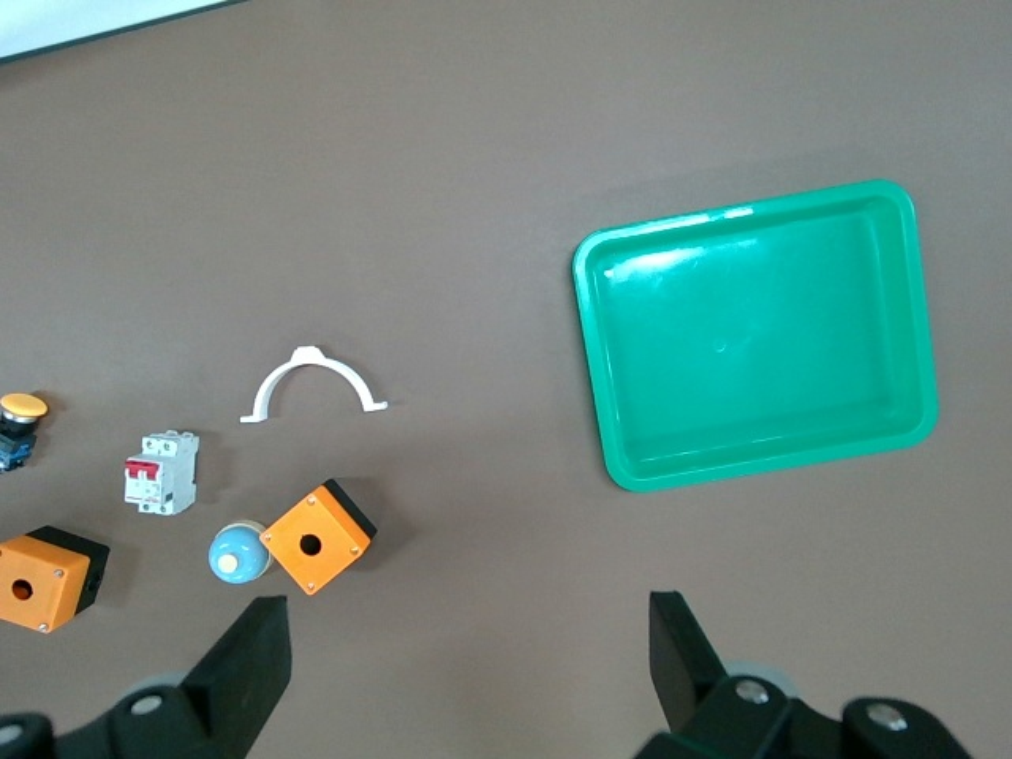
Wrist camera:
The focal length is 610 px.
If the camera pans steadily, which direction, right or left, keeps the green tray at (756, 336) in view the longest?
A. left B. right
B
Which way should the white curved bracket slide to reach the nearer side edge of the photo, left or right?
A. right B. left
B
